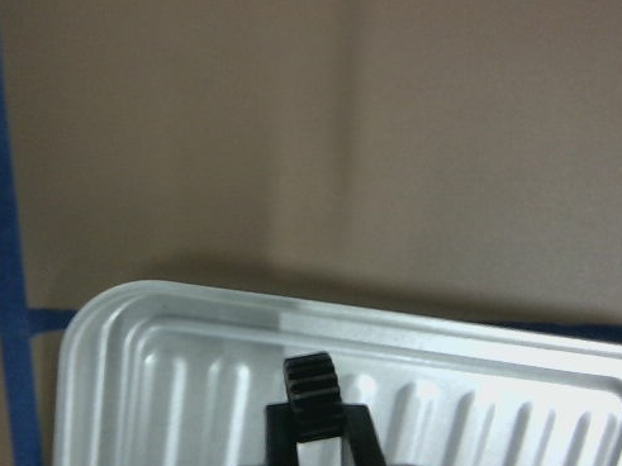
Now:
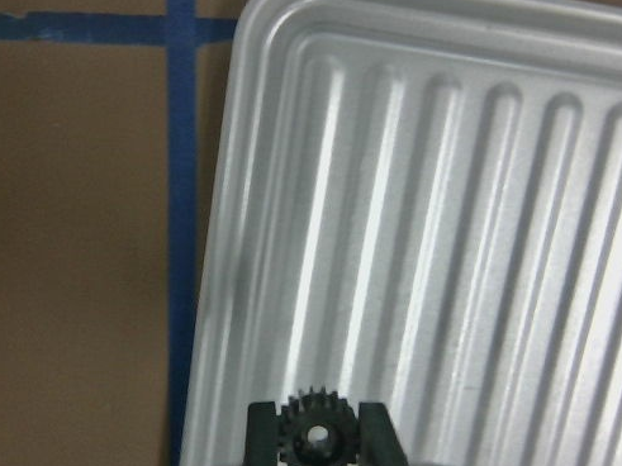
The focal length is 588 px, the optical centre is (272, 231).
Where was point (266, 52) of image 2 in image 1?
[101, 346]
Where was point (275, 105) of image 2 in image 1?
[115, 393]
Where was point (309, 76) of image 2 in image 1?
[148, 366]
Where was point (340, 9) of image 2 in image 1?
[173, 307]
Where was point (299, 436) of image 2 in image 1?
moved
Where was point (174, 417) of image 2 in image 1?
out of view
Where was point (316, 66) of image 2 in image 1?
[153, 357]
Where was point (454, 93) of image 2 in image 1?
hidden
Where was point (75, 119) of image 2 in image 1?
out of view
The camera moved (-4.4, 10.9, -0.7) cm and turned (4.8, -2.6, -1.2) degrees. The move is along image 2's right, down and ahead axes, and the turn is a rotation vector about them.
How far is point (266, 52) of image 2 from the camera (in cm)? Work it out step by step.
Match in image 1: (101, 346)
Lens distortion: small
Corrected for the turn = (101, 346) rotated by (-4.8, 2.6, 1.2) degrees = (124, 393)
Parallax in y = 393 - 52 = 341 px
Pixels from centre = 393 - 231 = 162 px
Depth = (focal length * move down - pixels from centre * move ahead) / parallax = (588 * 10.9 - 162 * (-0.7)) / 341 = (6409.2 - (-113.4)) / 341 = 6522.6 / 341 = 19.1 cm
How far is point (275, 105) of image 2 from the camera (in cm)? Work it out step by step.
Match in image 1: (115, 393)
Lens distortion: small
Corrected for the turn = (115, 393) rotated by (-4.8, 2.6, 1.2) degrees = (136, 442)
Parallax in y = 442 - 105 = 337 px
Pixels from centre = 442 - 231 = 211 px
Depth = (focal length * move down - pixels from centre * move ahead) / parallax = (588 * 10.9 - 211 * (-0.7)) / 337 = (6409.2 - (-147.7)) / 337 = 6556.9 / 337 = 19.5 cm
